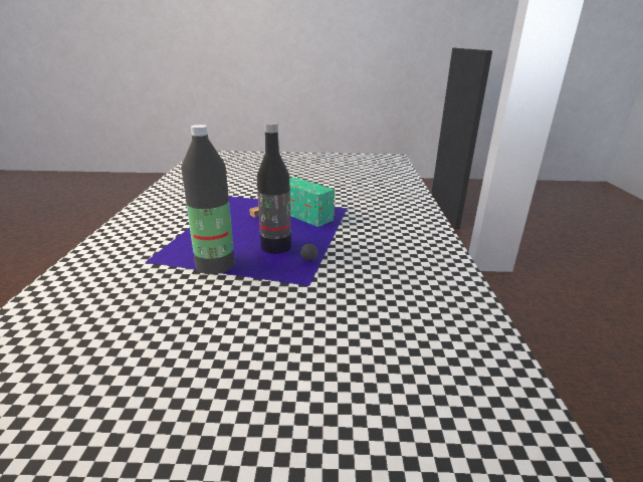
Query: Camera-to-box at pixel (311, 202) range? In cm, please.
Result: around 110.2 centimeters
Query: I'm trying to tell which is farther from the camera, the surface at (202, 226) or the surface at (231, 181).
Result: the surface at (231, 181)
Query: Is the gap between the camera and the bottle at pixel (208, 205) smaller than 100 centimeters? Reply YES or NO.
Result: YES
